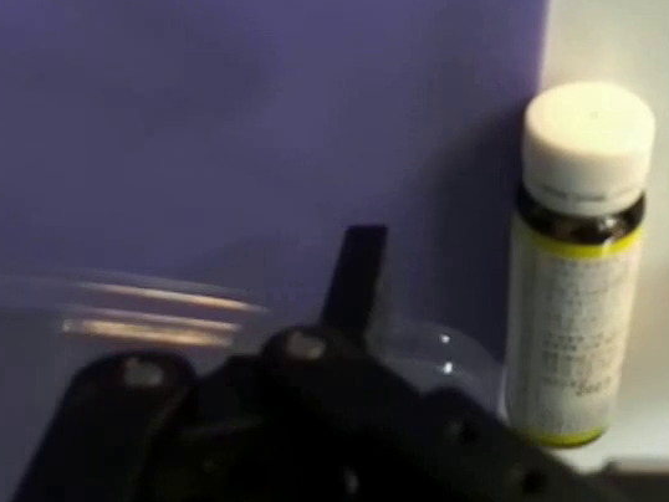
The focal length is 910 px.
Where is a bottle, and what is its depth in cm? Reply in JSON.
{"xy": [587, 122], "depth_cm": 15.8}
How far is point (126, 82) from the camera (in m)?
0.16
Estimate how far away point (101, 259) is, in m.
0.19
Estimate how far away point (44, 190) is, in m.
0.18
